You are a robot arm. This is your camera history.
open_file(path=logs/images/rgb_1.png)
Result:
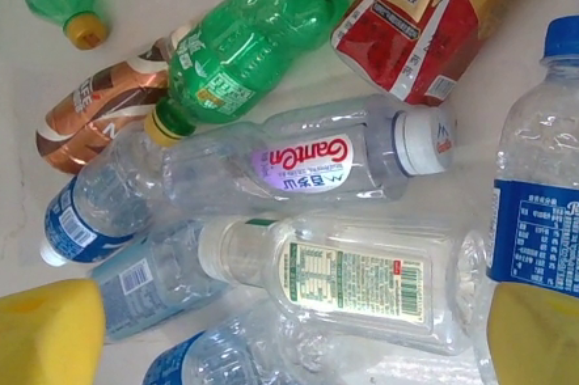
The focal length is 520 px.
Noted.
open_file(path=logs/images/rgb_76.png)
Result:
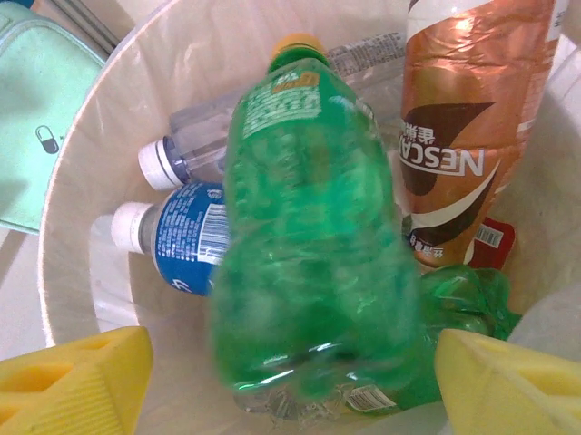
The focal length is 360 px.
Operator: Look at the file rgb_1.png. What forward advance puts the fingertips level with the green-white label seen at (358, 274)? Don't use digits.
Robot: four inches
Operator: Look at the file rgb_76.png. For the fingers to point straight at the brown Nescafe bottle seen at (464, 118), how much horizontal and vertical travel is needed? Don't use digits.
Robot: three inches to the right, then two inches up
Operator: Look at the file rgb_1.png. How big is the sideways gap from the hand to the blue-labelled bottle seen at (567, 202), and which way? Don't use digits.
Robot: four inches to the right
